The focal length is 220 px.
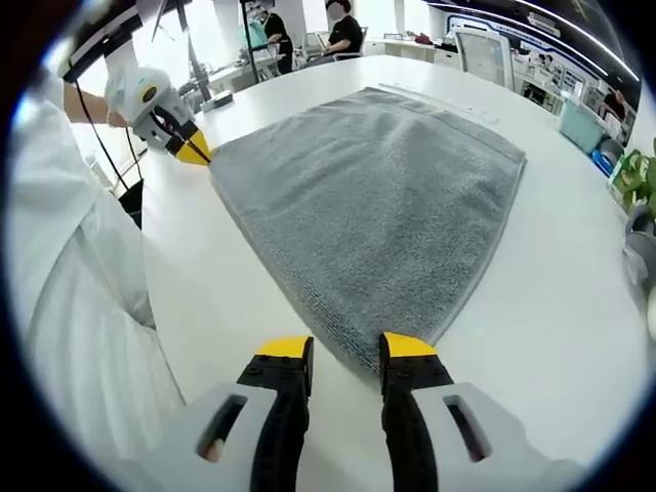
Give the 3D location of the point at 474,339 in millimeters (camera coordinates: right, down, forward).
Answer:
(88, 66, 111)

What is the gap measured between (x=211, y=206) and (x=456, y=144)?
0.31 metres

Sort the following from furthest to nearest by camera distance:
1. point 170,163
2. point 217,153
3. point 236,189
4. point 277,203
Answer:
1. point 170,163
2. point 217,153
3. point 236,189
4. point 277,203

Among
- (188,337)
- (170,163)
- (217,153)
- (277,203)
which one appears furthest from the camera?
(170,163)

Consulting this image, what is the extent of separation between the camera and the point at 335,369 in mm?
113

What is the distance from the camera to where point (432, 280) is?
0.14 metres

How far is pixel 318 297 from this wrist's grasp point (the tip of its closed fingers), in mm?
32

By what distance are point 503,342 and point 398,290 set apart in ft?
0.29

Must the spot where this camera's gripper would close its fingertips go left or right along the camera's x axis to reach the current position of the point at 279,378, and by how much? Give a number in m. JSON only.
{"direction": "left", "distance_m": 0.034}

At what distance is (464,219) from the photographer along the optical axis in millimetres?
164

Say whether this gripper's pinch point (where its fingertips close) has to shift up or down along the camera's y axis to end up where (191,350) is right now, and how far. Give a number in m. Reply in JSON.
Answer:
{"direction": "down", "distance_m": 0.031}

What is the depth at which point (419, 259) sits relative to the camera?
147 millimetres

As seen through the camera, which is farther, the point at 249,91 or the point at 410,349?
the point at 249,91

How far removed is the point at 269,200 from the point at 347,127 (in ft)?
0.51

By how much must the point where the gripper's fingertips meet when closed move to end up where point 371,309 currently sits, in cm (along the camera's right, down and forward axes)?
(0.9, -1.1, 0.4)

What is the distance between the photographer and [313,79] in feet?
1.67

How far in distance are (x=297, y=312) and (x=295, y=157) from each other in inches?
6.99

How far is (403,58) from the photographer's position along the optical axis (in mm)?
758

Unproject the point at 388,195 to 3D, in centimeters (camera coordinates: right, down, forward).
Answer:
(4.4, -3.8, 18.6)

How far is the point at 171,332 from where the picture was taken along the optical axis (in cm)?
12.9

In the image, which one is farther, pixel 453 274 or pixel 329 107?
pixel 329 107

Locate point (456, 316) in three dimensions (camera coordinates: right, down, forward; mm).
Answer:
(77, 51, 122)

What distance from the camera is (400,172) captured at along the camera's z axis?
0.20m

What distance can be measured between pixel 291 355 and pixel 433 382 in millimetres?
62

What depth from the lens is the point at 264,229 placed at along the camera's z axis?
18.0cm

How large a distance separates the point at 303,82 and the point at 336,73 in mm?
132

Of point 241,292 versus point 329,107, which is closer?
point 241,292
